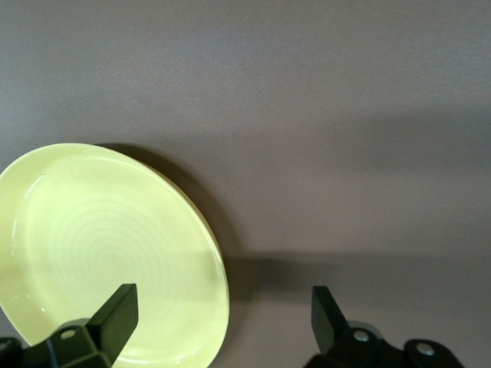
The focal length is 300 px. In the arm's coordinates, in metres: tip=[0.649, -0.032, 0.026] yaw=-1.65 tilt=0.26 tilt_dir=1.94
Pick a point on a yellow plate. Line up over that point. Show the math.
Yellow plate: at (93, 221)
Spot straight below the gripper: (239, 270)
Error right in the image ≈ -0.100 m
Error up in the image ≈ 0.027 m
Image right, in the arm's axes = (cos(yaw), sin(yaw)) = (cos(-1.65), sin(-1.65)) = (-0.079, -0.997)
Image up, in the arm's axes = (-sin(yaw), cos(yaw)) = (0.997, -0.079)
Move = error right · image right + error up · image up = -0.100 · (-0.079, -0.997) + 0.027 · (0.997, -0.079) = (0.035, 0.098) m
Target = tip + move = (0.649, -0.032) + (0.035, 0.098) = (0.684, 0.066) m
Length of the move = √(0.035² + 0.098²) = 0.104 m
Lined up before the move (within 0.02 m)? 0.104 ≥ 0.02, so no
